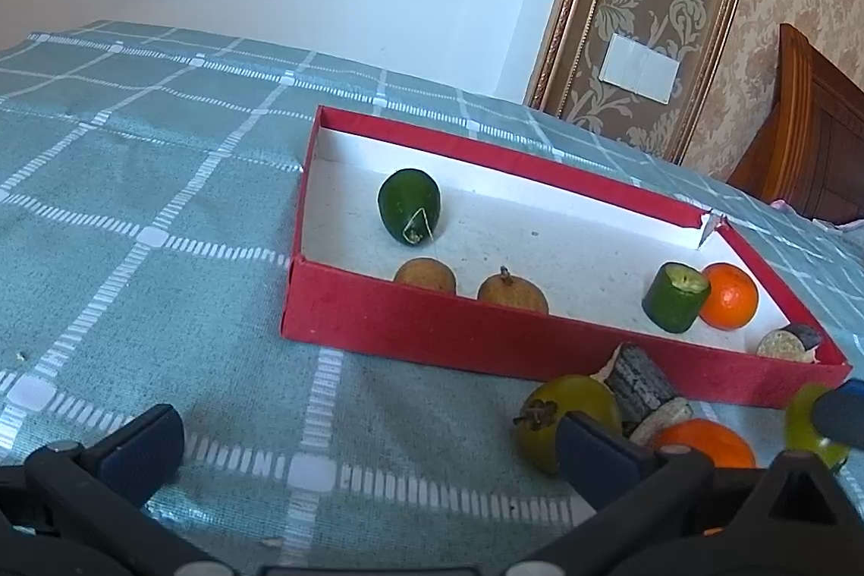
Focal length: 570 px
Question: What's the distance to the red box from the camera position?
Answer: 34.9 cm

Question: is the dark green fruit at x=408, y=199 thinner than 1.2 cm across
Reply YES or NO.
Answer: NO

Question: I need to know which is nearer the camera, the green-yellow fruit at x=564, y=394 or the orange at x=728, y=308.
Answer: the green-yellow fruit

